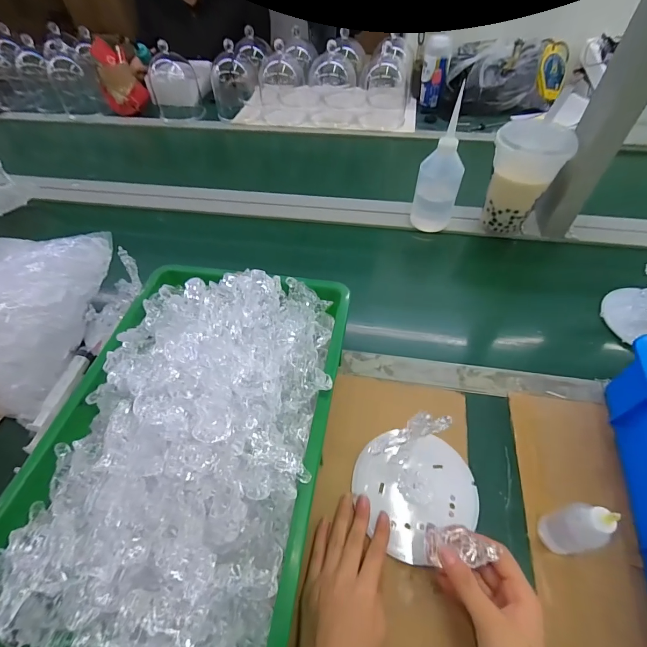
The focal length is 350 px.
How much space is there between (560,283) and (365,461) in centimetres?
59.6

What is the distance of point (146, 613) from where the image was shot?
0.259 metres

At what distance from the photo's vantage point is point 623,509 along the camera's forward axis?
0.354m

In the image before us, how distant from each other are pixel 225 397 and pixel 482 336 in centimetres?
78.3

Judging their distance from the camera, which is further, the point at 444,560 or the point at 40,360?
the point at 40,360

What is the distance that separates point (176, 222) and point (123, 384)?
0.613 m

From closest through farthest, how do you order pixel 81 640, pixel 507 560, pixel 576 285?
pixel 81 640, pixel 507 560, pixel 576 285

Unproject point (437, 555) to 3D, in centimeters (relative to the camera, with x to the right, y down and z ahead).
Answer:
(9.9, 20.3, 30.6)

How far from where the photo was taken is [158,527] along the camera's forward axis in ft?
0.965

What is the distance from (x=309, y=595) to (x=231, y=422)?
0.167 metres

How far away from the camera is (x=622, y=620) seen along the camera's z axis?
0.313m

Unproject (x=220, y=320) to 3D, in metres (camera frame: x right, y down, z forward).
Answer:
(-0.111, -0.004, 0.377)

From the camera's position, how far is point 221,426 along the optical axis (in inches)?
12.75

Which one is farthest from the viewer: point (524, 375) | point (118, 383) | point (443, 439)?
point (524, 375)

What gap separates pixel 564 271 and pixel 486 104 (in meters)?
0.544

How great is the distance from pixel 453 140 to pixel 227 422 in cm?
53.0

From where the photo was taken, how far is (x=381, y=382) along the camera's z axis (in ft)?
1.525

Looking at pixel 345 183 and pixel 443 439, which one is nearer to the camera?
pixel 443 439

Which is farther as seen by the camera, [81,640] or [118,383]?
[118,383]

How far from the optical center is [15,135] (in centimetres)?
111.3

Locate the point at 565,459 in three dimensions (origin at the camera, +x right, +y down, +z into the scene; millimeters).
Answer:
(271, 153, 392)

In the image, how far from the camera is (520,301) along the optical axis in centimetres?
82.1

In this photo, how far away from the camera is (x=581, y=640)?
0.312 metres
